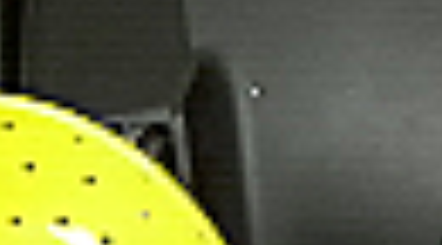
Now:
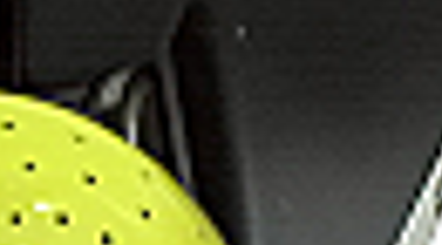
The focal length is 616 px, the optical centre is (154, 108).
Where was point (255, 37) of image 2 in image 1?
[268, 96]
